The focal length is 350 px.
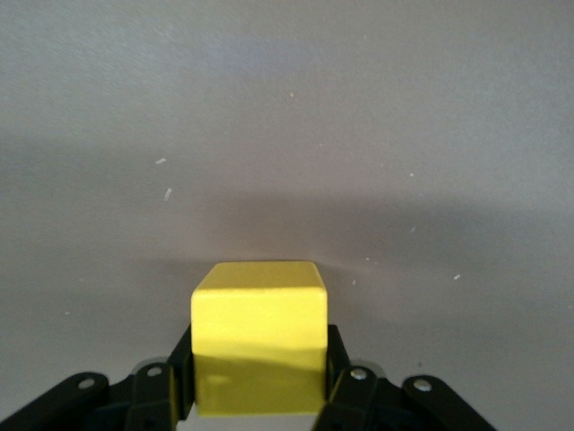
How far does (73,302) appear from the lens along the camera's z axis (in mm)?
177

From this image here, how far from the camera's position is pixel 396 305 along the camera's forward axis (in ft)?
0.593

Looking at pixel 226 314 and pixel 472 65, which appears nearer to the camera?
pixel 226 314

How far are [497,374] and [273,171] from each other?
0.547 ft

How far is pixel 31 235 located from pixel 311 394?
0.152m

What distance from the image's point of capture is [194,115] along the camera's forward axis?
0.158 metres

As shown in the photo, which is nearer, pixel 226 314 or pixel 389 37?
pixel 226 314

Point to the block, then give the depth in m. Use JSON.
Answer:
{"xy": [258, 333], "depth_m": 0.131}

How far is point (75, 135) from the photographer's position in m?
0.159

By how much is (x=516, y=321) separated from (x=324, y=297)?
12.3 centimetres

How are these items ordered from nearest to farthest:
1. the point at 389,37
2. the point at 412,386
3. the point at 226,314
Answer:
the point at 412,386 → the point at 226,314 → the point at 389,37

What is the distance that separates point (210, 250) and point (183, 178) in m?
0.038

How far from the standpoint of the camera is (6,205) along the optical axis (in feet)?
0.543

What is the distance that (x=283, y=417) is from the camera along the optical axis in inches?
7.69

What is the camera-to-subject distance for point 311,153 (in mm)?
162

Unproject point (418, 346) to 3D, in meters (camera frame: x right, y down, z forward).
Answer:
(0.070, 0.070, 0.186)

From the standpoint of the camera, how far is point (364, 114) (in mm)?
159

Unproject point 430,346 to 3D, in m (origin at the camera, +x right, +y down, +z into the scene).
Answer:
(0.076, 0.070, 0.186)
